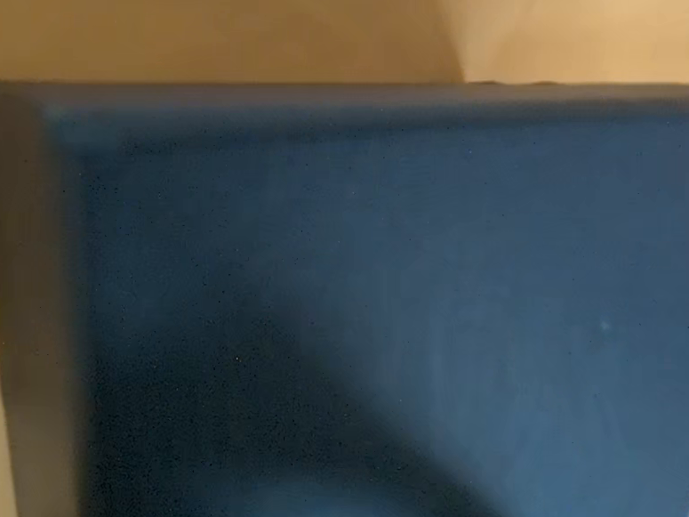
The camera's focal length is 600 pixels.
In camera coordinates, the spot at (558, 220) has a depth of 9.5 centimetres.
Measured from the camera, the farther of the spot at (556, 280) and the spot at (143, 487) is the spot at (556, 280).
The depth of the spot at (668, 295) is 11.5 centimetres.
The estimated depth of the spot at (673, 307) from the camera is 11.6 centimetres.
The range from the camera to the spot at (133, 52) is 11.2 centimetres.
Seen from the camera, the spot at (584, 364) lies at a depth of 10.6 centimetres.
